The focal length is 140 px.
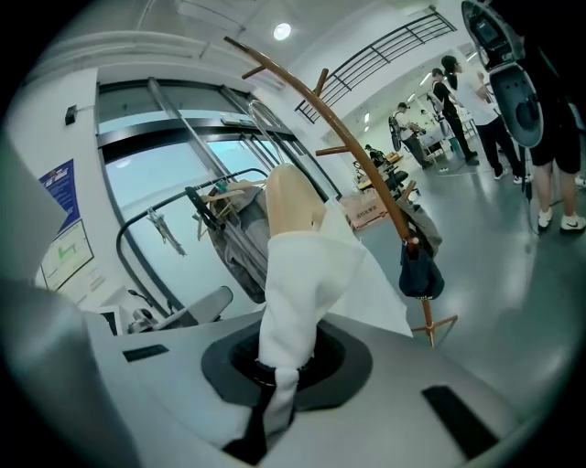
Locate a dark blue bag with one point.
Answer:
(421, 274)

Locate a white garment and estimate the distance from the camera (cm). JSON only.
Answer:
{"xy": [307, 274], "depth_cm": 7.6}

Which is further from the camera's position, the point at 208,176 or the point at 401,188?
the point at 401,188

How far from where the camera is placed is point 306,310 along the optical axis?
0.070m

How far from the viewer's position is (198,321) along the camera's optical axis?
12.0 cm

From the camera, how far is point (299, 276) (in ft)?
0.248

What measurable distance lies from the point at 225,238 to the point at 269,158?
150.5cm

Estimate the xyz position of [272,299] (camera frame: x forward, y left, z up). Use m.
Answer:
(0.075, 0.012, -0.036)

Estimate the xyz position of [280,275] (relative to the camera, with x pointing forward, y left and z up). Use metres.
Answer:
(0.077, 0.007, -0.022)

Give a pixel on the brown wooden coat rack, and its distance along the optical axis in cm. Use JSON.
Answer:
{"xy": [374, 176], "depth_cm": 31.9}

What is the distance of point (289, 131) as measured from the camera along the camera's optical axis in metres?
2.933

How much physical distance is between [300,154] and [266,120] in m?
1.094

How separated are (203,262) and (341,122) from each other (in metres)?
1.040

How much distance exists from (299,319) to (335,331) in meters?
0.022

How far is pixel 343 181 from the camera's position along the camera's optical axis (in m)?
3.160

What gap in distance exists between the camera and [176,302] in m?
0.606

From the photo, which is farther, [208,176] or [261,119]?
[261,119]

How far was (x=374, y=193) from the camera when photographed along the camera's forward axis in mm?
2210

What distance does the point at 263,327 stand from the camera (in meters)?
0.070

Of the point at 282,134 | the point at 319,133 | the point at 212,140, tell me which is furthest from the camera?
the point at 319,133
